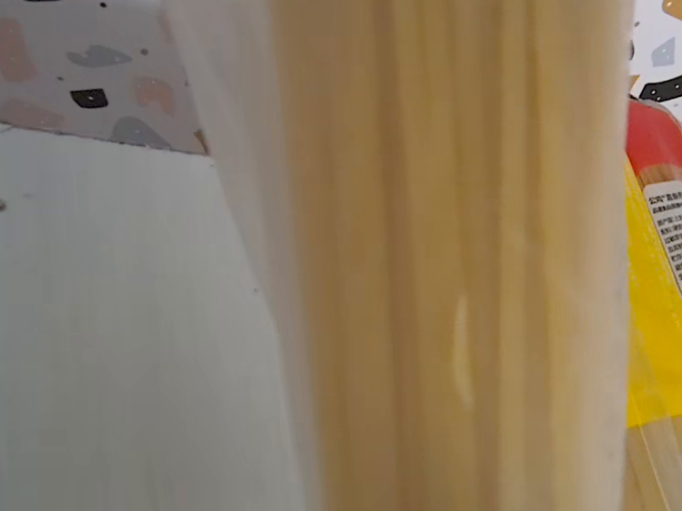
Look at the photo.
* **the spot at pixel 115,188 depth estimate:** 0.191 m
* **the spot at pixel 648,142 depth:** 0.266 m
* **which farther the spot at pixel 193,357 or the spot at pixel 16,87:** the spot at pixel 16,87
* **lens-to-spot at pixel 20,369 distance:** 0.161 m
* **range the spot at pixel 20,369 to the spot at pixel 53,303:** 0.016 m
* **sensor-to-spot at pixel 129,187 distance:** 0.193 m
